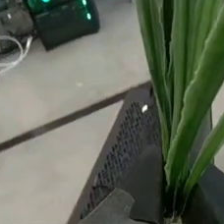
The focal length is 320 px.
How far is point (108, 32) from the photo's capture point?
251.1cm

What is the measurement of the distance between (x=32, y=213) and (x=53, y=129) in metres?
0.527

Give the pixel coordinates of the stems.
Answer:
[192, 76]

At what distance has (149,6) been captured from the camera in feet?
0.291

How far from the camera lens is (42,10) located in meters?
2.375

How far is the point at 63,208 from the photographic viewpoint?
4.654 ft

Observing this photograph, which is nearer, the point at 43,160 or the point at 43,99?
the point at 43,160

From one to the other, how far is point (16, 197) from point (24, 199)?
1.93 inches

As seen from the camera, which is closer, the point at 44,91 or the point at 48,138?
the point at 48,138

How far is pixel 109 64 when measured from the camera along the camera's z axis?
217.7 cm

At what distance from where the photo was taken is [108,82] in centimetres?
202.6

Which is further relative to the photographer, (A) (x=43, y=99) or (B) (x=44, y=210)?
(A) (x=43, y=99)

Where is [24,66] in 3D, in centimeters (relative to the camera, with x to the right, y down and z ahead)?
(-65.1, -34.2, 244.5)

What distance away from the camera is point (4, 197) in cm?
156.7

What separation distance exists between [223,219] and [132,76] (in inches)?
77.70

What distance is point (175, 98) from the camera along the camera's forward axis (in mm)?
92

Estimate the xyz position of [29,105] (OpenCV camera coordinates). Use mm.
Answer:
(-513, -41, 2068)

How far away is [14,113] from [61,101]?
1.015ft
